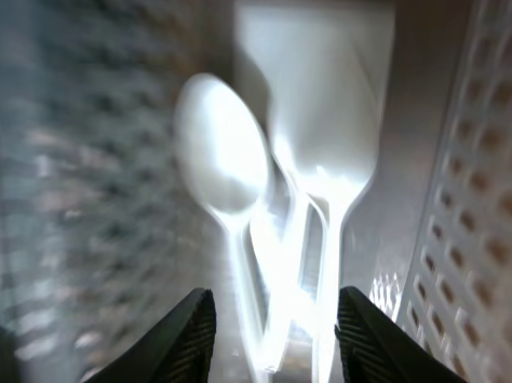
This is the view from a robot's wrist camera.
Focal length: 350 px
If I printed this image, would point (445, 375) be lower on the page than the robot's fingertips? Yes.
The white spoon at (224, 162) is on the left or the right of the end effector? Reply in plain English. left
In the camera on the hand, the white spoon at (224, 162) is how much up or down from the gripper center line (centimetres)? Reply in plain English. That's 1.7 cm up, gripper frame.
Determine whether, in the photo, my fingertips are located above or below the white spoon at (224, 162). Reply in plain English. In the photo, the fingertips are below the white spoon at (224, 162).
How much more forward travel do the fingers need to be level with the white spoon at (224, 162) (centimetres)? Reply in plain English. 7.4 cm or so.
